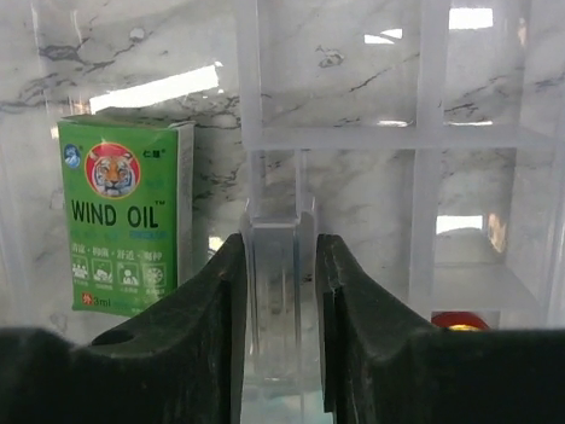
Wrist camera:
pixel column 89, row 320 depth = 17.1 centimeters
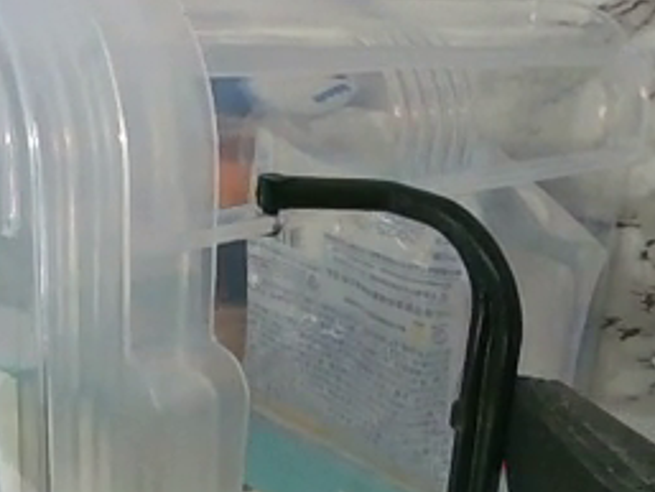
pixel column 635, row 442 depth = 11.4 centimeters
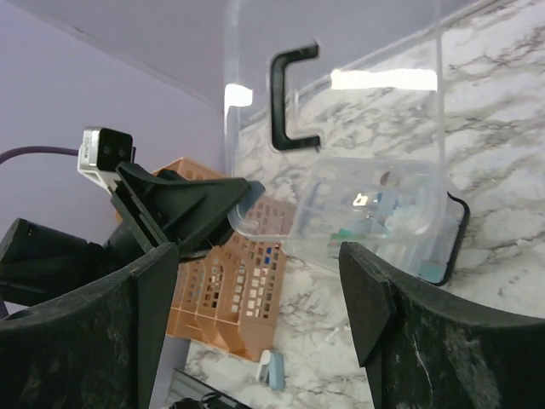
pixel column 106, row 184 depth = 31.0 centimeters
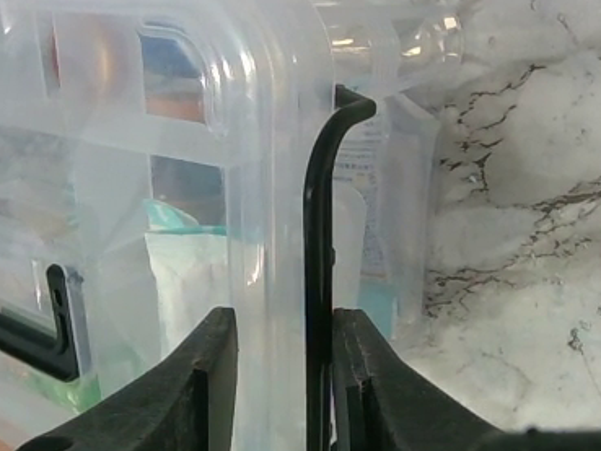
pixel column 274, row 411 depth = 16.0 centimeters
